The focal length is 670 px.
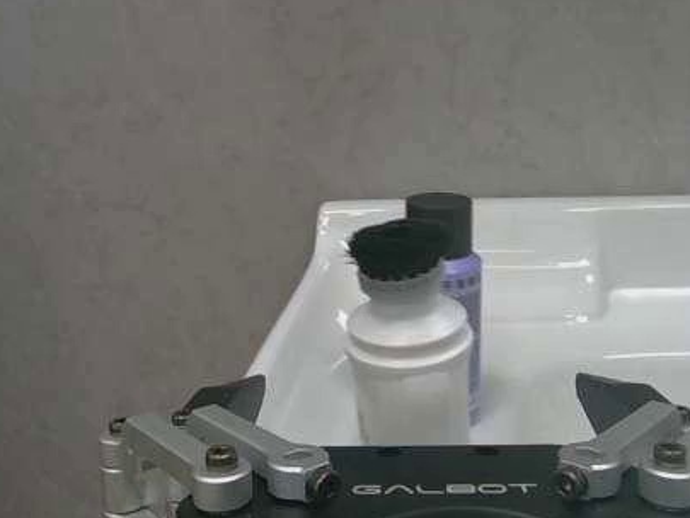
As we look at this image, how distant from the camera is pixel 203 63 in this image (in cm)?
52.8

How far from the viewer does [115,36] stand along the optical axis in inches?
20.98

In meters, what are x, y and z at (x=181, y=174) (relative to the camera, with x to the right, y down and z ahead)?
(-0.135, -0.070, 0.564)

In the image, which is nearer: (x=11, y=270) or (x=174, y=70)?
(x=174, y=70)

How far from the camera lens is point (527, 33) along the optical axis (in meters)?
0.48

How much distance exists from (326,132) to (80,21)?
212 millimetres

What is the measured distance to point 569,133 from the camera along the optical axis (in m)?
0.50

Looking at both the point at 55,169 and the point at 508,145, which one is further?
the point at 55,169

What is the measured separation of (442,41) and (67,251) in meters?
0.37

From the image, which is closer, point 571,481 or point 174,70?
point 571,481

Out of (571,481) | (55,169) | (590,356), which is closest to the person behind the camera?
(571,481)

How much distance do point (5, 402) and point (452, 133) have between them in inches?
19.81

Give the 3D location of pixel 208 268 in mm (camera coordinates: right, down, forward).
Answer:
(-117, 8, 590)

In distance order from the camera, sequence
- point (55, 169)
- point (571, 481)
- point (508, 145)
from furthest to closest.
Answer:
point (55, 169)
point (508, 145)
point (571, 481)

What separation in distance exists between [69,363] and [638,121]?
544 millimetres

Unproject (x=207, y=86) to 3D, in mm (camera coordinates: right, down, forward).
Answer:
(-109, -137, 534)

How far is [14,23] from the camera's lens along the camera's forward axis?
1.782ft

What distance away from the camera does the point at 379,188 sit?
1.773 ft

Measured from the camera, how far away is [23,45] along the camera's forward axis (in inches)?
21.58

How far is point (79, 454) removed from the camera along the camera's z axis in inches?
27.02

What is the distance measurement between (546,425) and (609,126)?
23.6cm

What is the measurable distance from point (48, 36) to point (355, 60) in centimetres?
24.8

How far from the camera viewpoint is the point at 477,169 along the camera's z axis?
20.57 inches
